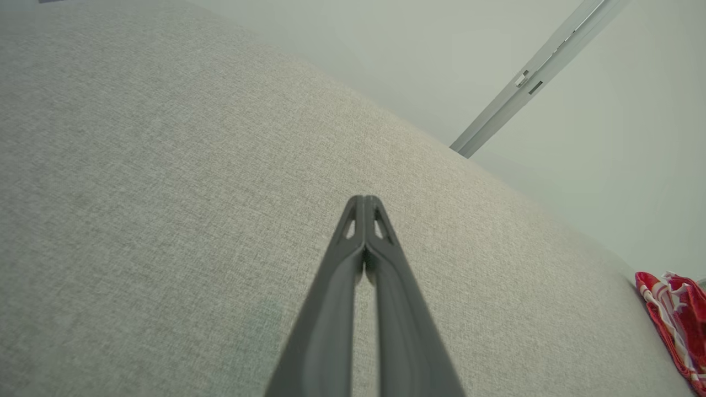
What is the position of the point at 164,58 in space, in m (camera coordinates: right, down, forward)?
(-0.174, -0.119, 0.240)

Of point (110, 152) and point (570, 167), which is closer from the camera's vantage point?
point (110, 152)

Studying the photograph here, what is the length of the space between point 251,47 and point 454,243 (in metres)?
0.334

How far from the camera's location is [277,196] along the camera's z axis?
0.196 metres

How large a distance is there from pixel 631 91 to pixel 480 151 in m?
0.349

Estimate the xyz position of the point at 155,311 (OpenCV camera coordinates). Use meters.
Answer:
(-0.096, 0.060, 0.126)

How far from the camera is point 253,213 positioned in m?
0.179

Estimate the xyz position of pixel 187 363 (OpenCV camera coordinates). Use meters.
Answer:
(-0.077, 0.082, 0.120)

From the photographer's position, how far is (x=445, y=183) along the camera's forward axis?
0.326 m

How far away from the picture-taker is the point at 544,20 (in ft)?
1.764

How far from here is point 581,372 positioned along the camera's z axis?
0.229 m

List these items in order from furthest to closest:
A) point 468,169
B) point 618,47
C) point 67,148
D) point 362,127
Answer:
point 618,47
point 468,169
point 362,127
point 67,148

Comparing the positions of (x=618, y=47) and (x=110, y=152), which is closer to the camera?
(x=110, y=152)

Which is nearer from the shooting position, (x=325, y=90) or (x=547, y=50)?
(x=325, y=90)

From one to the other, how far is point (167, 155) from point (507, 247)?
1.089ft

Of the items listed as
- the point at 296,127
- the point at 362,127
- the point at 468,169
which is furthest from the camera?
the point at 468,169

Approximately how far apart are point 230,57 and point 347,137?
0.516 ft

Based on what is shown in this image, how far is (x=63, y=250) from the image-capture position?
122 millimetres

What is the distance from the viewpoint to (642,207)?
0.752 meters

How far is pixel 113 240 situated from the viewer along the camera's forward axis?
5.28 inches

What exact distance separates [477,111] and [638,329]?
52.0 centimetres

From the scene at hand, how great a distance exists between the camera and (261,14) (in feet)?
2.044

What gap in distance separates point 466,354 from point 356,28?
647 millimetres
